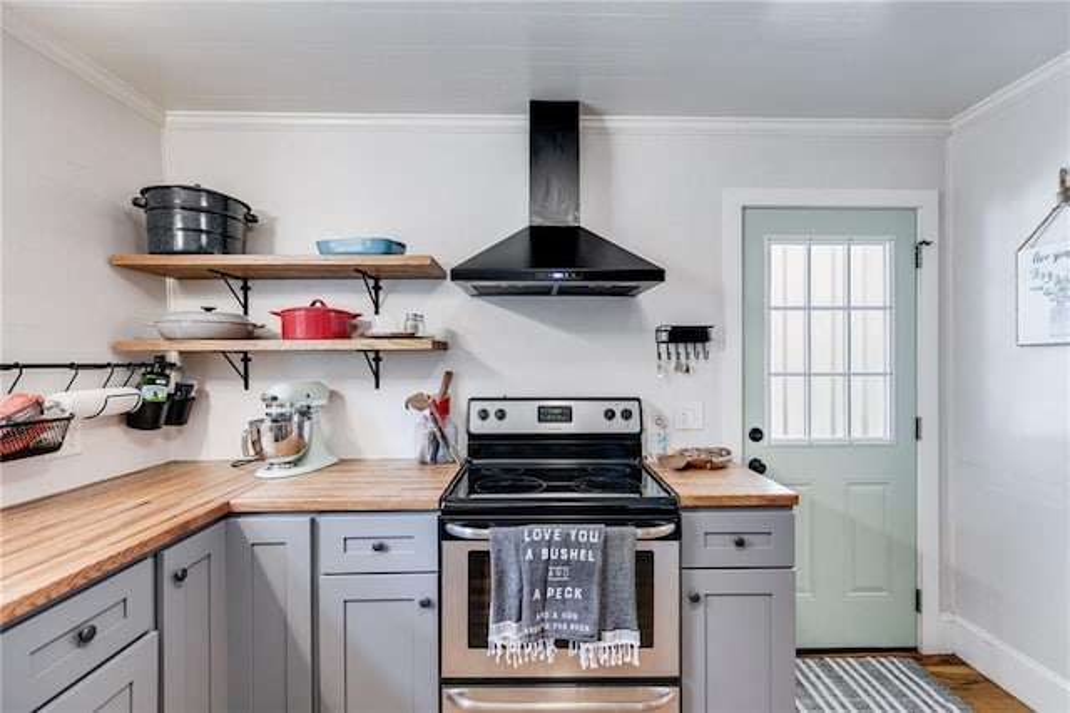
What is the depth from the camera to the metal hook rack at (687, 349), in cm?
234.4
